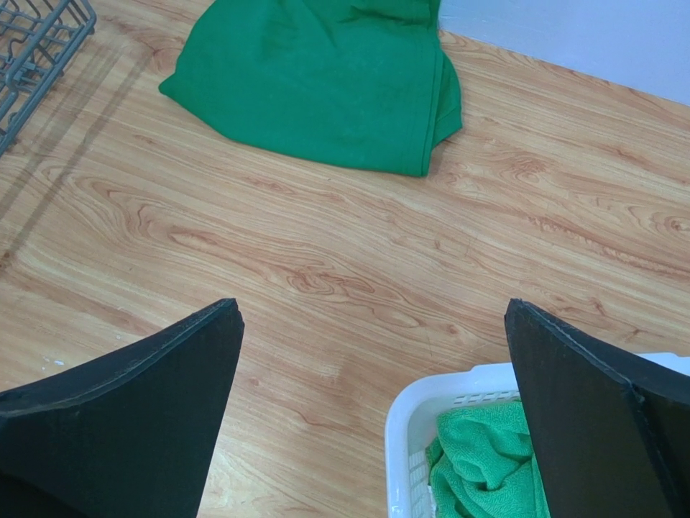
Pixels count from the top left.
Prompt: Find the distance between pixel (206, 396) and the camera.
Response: 12.2 centimetres

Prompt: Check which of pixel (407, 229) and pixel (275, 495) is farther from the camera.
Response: pixel (407, 229)

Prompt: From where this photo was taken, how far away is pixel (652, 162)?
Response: 46.6 centimetres

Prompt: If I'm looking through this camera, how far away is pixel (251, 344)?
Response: 42.5 centimetres

